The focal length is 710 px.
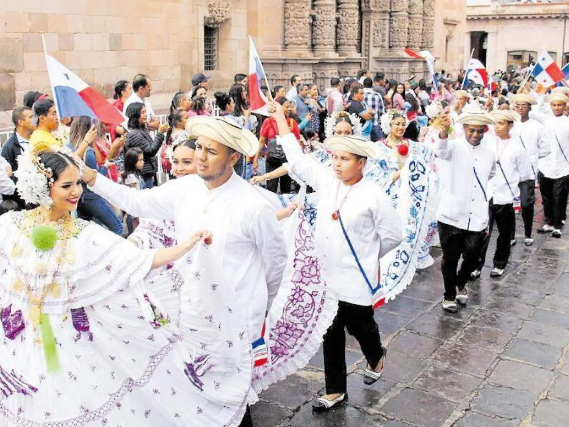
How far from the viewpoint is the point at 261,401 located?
5.10 metres

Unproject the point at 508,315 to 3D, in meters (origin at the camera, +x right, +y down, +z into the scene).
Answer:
(2.20, 1.00, 7.02)

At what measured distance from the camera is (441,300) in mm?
7405

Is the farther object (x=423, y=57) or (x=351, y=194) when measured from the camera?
(x=423, y=57)

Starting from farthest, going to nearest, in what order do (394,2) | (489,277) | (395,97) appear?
(394,2)
(395,97)
(489,277)

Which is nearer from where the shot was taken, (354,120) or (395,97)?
(354,120)

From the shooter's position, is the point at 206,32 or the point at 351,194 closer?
the point at 351,194

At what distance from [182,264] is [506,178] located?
550cm

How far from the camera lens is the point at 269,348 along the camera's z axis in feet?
14.8

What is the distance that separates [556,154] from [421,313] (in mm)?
4507

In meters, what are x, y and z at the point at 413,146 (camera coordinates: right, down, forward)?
(1.38, -0.71, 7.66)

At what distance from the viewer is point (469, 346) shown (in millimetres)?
6205

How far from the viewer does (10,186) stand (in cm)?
673

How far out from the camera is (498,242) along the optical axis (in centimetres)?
835

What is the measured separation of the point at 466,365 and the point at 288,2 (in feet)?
50.6

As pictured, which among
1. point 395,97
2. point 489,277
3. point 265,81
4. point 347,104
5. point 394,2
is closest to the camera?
point 265,81

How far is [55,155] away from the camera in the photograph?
360 cm

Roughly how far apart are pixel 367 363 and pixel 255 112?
2.57 meters

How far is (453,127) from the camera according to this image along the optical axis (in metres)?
9.42

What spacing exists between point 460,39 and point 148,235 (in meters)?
30.1

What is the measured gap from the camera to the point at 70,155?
3.72 m

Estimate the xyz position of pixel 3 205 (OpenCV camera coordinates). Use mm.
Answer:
(-2365, -67, 5978)

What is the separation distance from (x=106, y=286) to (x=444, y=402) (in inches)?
111
